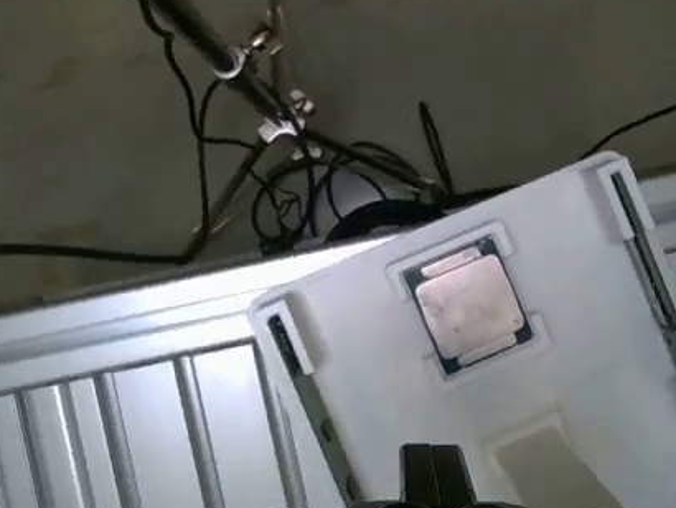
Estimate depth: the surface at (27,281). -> 1225 millimetres
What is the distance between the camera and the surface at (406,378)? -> 312 millimetres
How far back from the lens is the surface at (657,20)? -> 1145 millimetres
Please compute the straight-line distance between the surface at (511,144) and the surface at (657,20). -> 364 millimetres
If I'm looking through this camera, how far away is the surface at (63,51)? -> 1205 millimetres
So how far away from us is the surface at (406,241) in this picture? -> 308 millimetres
